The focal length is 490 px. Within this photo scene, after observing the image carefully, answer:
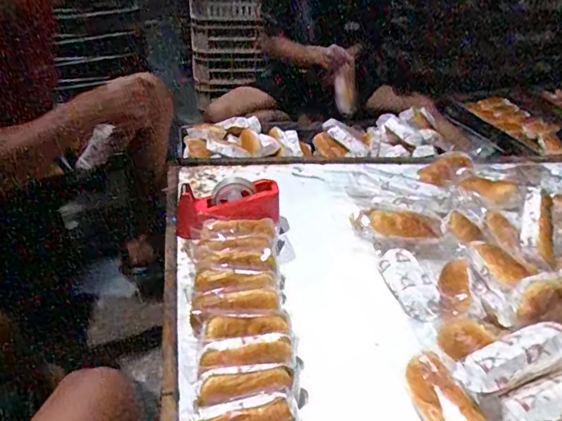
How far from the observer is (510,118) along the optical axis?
244.3 cm

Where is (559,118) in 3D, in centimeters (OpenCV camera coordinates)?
(121.6, -40.3, 218.2)

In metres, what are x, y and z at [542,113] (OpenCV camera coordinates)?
(1.220, -0.455, 2.322)

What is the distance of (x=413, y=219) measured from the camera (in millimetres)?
949

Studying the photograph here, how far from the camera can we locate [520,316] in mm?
738

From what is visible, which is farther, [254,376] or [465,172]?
[465,172]

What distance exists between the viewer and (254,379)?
0.676 metres

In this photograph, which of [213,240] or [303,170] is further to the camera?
[303,170]

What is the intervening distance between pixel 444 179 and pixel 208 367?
721 mm

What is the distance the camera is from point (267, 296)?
797 mm

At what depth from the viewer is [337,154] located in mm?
1455

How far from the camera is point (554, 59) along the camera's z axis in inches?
89.98

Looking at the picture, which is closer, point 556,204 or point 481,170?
point 556,204

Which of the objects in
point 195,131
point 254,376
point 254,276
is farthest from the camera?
point 195,131

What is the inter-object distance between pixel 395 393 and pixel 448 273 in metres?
0.239

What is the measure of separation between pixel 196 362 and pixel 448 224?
527 mm

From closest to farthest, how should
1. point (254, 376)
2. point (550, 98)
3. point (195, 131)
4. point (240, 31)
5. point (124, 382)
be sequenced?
1. point (124, 382)
2. point (254, 376)
3. point (195, 131)
4. point (240, 31)
5. point (550, 98)

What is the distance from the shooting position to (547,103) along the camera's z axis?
230.4cm

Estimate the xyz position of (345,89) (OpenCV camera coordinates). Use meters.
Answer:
(0.209, -0.390, 1.578)

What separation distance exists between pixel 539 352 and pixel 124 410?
522 millimetres

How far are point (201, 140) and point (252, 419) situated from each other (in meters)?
1.065

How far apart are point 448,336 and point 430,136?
0.829 m

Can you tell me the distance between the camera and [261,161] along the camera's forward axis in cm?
133.1
